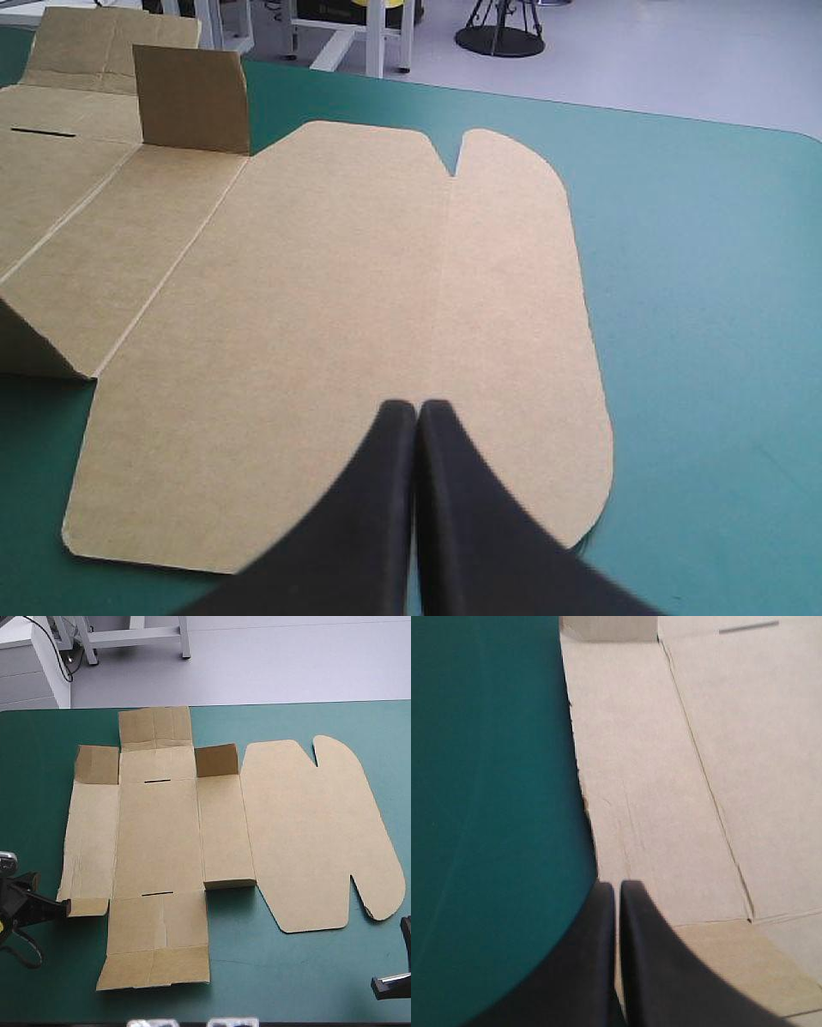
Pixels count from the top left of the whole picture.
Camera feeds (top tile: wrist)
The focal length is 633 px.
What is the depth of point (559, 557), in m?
0.071
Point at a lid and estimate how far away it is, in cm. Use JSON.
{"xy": [336, 295], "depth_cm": 41.3}
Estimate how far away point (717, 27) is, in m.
3.688
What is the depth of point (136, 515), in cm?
28.2
